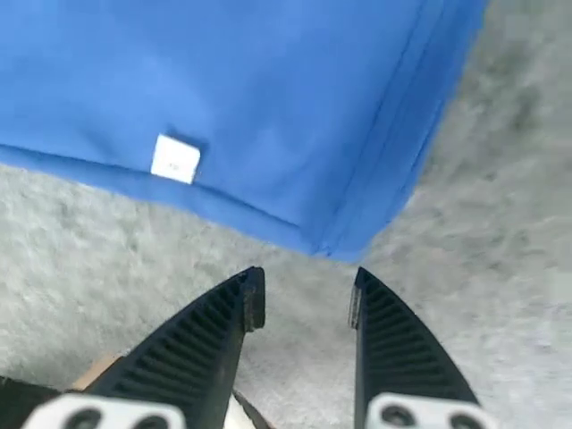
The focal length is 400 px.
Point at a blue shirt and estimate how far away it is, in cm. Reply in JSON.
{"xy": [269, 89], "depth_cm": 13.8}
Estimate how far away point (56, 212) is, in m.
0.176
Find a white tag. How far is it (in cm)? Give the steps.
Location: (174, 160)
Edge pixels: (155, 154), (197, 164)
Apparent size = √((197 - 155)² + (164 - 154)²) = 43 px
Actual size ≈ 1.7 cm
Distance from the camera = focal length · actual size / apparent size = 400 · 1.7 / 43 = 15.8 cm
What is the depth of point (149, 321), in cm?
21.0
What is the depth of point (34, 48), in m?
0.138
